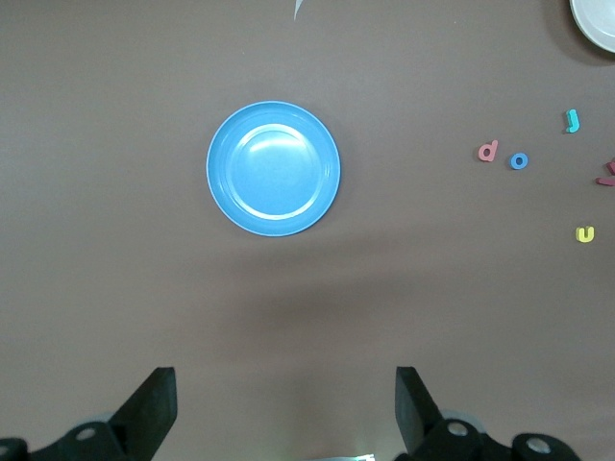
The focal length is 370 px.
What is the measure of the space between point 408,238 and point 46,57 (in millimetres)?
607

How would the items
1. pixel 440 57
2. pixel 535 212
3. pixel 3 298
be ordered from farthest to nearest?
pixel 3 298 → pixel 535 212 → pixel 440 57

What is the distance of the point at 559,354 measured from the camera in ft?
2.05

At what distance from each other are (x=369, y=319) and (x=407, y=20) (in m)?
0.46

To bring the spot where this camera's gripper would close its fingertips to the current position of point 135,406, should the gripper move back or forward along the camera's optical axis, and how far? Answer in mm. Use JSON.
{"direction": "back", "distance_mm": 46}

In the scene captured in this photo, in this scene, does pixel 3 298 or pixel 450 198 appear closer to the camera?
pixel 450 198

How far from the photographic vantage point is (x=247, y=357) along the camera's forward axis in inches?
24.92

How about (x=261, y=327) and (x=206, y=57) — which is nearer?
(x=206, y=57)

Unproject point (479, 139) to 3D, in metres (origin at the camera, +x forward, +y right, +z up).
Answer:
(0.559, 0.254, 0.143)

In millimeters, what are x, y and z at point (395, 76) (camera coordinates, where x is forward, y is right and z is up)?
(543, 124, 232)

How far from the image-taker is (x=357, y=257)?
0.60m

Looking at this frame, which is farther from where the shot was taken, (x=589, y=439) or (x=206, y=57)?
(x=589, y=439)

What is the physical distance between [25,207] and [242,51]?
42.3 cm

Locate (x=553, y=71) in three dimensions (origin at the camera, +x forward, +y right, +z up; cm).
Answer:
(53.8, 35.5, 23.8)

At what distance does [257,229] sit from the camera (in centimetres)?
57.2

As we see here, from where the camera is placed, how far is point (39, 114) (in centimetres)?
55.9

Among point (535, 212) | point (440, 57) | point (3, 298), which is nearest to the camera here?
point (440, 57)

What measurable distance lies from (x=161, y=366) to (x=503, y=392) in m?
0.59

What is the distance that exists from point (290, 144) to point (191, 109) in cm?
15.7

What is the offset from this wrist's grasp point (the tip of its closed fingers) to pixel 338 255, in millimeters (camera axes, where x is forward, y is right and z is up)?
(432, 55, 28)

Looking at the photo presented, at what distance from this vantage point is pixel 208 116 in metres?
0.56

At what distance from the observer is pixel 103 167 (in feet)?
1.88

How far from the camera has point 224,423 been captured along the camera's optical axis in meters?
0.66

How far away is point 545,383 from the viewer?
63.5 centimetres

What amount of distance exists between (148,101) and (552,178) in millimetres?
624

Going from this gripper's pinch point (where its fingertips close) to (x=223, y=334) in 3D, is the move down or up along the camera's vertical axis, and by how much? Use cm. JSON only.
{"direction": "down", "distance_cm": 10.6}

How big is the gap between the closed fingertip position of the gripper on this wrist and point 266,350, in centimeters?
48.8
